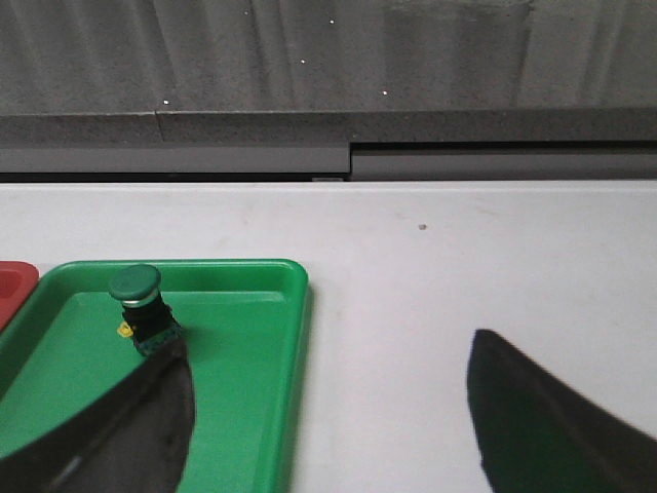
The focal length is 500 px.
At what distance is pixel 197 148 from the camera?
0.619 meters

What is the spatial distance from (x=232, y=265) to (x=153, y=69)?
38.4cm

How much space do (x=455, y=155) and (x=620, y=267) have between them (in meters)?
0.213

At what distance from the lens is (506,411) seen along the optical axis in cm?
9.5

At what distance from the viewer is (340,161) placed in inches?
24.50

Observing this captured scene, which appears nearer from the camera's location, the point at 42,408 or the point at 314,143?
the point at 42,408

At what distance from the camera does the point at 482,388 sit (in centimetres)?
10.6

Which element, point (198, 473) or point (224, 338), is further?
point (224, 338)

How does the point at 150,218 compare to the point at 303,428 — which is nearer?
the point at 303,428

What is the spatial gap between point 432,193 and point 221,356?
0.311 metres

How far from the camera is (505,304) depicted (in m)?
0.450

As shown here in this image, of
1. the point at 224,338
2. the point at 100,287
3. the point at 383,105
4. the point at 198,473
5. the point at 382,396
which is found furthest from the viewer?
the point at 383,105

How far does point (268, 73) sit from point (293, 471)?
0.499 metres

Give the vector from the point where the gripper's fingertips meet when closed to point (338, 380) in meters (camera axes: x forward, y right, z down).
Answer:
(0.280, 0.004, 0.082)

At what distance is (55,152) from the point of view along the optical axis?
0.641 m

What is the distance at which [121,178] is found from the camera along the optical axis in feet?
2.168

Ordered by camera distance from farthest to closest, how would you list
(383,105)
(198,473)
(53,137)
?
(53,137) > (383,105) > (198,473)

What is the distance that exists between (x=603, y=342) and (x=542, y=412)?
0.384 m

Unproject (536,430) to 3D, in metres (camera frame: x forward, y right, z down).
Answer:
(0.084, 0.034, 0.032)

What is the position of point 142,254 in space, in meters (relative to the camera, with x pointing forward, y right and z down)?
(0.536, -0.202, 0.020)

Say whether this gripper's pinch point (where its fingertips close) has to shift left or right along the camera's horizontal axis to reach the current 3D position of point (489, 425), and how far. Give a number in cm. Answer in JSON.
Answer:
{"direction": "right", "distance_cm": 3.2}

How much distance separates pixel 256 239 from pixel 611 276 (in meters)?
0.350

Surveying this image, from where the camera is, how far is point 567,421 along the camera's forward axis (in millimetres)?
77

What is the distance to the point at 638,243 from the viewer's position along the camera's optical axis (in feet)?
1.652

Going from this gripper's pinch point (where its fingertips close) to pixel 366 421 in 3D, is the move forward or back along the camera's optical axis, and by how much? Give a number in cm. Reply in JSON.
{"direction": "forward", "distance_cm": 25.0}

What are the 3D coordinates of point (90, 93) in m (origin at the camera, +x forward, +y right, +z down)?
(0.648, -0.309, -0.181)

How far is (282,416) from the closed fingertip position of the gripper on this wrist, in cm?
25.5
